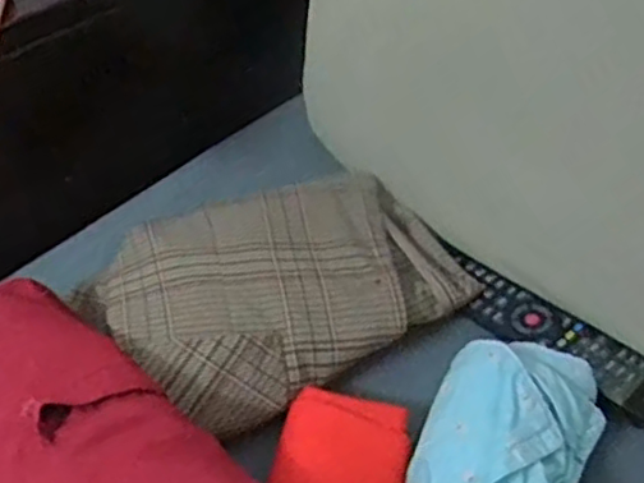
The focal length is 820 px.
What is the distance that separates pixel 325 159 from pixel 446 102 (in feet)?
0.53

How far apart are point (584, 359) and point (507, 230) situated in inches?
5.17

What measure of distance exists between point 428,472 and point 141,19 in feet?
2.04

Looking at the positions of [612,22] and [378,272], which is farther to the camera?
[378,272]

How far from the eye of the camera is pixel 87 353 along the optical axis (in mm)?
582

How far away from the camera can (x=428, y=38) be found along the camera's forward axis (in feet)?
2.21

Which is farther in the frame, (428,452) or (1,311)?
(1,311)

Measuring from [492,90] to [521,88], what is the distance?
30mm

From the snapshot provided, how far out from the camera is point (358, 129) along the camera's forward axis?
0.79m

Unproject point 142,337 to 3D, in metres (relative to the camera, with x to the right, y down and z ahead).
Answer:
(-0.138, 0.074, 0.621)

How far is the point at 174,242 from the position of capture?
69.7 centimetres

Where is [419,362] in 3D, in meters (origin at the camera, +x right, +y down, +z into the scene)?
(0.082, 0.102, 0.692)

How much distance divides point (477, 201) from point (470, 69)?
0.12 m

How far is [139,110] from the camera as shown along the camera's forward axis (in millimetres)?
977

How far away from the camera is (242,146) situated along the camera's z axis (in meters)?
0.89

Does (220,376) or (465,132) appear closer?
(220,376)

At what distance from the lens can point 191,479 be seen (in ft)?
1.71

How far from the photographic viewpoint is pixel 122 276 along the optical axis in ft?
2.24

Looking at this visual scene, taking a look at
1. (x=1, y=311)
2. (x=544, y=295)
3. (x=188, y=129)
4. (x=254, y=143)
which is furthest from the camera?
(x=188, y=129)

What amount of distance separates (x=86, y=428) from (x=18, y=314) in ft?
0.41

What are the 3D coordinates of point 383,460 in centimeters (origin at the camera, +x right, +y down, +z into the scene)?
(4.4, 15.6, 58.1)

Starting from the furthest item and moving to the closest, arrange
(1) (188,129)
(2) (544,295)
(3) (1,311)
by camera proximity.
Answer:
(1) (188,129)
(2) (544,295)
(3) (1,311)

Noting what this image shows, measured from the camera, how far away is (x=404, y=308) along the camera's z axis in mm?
650
